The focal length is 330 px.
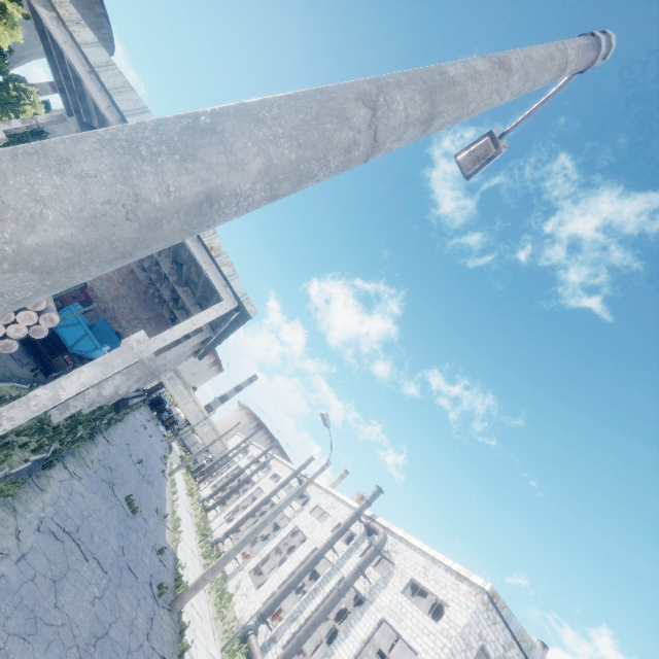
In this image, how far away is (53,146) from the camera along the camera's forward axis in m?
0.88

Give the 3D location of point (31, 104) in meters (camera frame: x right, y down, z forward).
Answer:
(-29.40, -22.19, 32.50)

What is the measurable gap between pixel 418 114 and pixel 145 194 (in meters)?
1.33

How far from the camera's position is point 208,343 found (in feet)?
65.7

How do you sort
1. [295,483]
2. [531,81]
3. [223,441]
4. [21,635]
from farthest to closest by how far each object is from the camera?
[223,441] > [295,483] > [21,635] > [531,81]

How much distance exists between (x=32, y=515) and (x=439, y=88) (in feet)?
43.0

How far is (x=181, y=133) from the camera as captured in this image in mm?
1022

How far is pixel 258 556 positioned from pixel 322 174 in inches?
1363

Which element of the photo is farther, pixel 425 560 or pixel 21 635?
pixel 425 560

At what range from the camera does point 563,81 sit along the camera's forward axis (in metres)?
3.64

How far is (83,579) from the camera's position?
31.0ft

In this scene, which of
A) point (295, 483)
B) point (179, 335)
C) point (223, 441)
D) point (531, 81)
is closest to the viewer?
point (531, 81)

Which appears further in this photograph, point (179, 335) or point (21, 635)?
point (179, 335)

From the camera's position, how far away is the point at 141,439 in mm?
33875

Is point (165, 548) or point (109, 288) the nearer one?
point (165, 548)

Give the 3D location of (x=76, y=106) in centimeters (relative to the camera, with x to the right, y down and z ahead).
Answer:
(-1178, -1039, 1535)

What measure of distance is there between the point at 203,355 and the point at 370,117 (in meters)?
27.4

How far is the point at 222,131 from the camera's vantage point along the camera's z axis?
3.55ft

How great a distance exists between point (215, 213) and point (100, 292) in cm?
3302

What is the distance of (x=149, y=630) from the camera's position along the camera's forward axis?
10867 mm

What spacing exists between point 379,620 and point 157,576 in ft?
38.8

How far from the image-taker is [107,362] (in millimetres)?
10055

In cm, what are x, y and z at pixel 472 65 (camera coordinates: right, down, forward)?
(79, -147, 183)
